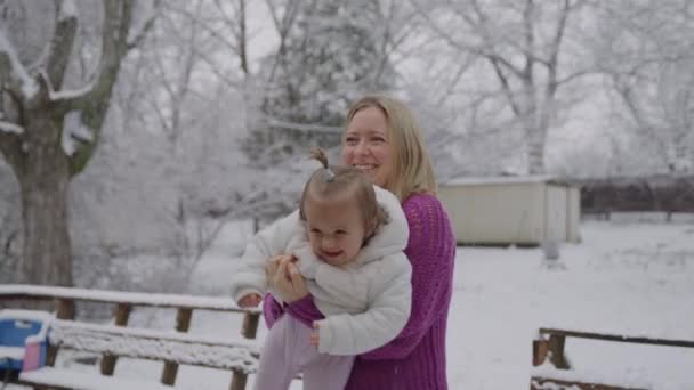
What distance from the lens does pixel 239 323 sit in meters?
8.15

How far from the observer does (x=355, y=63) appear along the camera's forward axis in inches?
485

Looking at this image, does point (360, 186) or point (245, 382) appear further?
point (245, 382)

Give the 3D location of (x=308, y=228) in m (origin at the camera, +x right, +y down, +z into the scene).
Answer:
(-0.10, 0.09, 1.39)

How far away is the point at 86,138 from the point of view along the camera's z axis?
6941 millimetres

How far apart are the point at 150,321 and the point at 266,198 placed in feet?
10.6

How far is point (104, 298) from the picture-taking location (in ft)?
12.9

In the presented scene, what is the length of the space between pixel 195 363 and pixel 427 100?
322 inches

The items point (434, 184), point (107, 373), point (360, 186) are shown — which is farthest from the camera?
point (107, 373)

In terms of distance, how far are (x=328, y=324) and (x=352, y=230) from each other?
224 millimetres

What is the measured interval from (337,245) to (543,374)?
6.22 ft

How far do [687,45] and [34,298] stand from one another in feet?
28.4

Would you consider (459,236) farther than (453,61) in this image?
Yes

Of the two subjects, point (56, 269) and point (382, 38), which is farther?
point (382, 38)

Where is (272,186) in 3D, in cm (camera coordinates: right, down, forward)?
(-141, -16, 1030)

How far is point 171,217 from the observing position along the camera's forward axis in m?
9.97

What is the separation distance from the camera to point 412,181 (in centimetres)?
157

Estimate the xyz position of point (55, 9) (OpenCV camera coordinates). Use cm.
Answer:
(-417, -265, 784)

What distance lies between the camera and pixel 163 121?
10273 millimetres

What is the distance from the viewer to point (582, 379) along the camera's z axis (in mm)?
2645

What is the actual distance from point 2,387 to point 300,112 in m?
8.32

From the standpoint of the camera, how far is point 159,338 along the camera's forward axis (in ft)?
12.3

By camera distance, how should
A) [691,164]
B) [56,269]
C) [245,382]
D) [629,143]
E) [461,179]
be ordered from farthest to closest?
[461,179]
[629,143]
[691,164]
[56,269]
[245,382]
